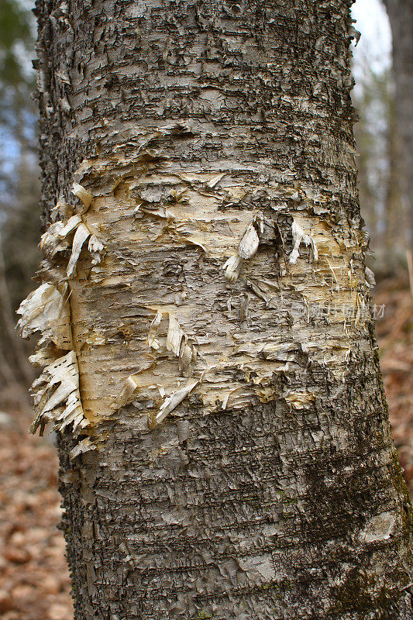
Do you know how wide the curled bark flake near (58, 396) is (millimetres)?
Looks like 47 millimetres.
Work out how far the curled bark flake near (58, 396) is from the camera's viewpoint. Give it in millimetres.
That's 548 millimetres.
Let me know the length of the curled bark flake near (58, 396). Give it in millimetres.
It comes to about 75 millimetres.
